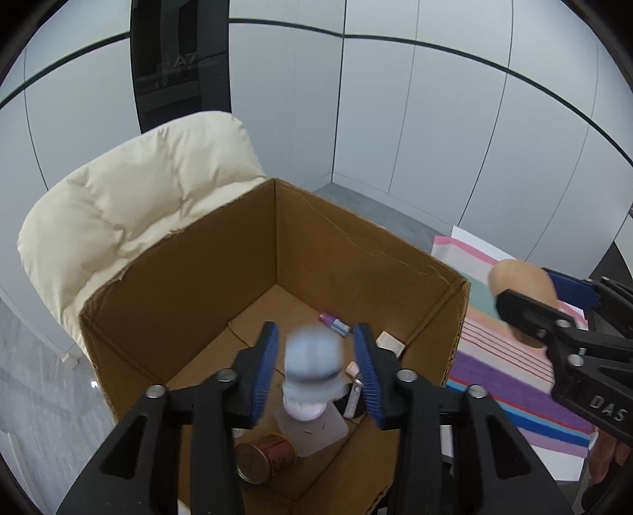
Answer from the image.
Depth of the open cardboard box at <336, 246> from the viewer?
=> About 12.4 in.
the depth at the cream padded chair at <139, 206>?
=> About 13.2 in.
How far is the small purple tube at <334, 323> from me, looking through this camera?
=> About 15.7 in.
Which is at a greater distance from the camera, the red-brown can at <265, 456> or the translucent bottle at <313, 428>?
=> The translucent bottle.
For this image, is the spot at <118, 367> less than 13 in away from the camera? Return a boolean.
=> True
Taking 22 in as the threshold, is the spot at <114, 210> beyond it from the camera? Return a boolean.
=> False
